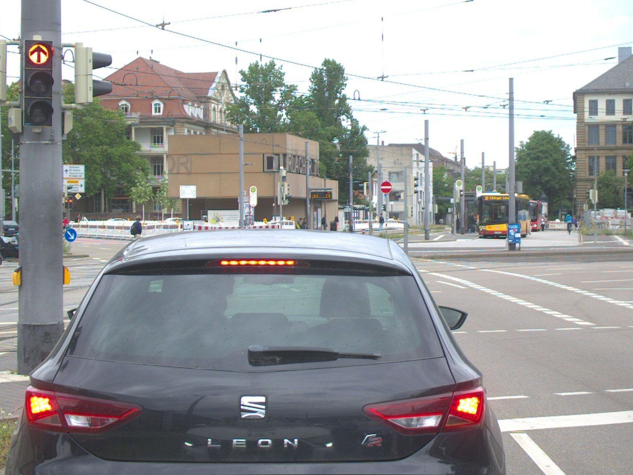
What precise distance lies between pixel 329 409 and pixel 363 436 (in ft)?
0.47

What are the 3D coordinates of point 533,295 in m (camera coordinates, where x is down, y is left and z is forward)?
(1.15, -4.33, 26.98)

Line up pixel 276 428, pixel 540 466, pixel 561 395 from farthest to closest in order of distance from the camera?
pixel 561 395
pixel 540 466
pixel 276 428

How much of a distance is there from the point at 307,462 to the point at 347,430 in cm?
16

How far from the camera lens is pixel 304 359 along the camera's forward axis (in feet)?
14.5

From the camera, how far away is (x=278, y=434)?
4.17 meters

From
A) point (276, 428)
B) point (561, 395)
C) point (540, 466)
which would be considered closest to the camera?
point (276, 428)

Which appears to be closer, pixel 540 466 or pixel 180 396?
pixel 180 396

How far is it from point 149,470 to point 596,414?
725cm

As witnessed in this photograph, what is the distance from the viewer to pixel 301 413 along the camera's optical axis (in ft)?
13.8

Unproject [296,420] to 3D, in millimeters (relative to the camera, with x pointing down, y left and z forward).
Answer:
(561, 62, 4182)

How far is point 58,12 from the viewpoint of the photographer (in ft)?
42.4

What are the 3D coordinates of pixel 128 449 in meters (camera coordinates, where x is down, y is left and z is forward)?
(0.66, 0.58, 4.22)

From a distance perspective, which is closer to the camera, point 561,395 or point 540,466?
point 540,466

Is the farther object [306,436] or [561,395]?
[561,395]

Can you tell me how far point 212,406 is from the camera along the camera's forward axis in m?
4.20

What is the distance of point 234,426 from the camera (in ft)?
13.7

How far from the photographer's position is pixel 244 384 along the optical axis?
4169 millimetres

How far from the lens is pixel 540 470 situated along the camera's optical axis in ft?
27.1

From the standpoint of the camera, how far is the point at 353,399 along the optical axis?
168 inches

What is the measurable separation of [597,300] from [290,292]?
22.0 meters

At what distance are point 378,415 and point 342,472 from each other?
21 cm

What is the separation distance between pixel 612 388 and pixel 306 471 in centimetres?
889
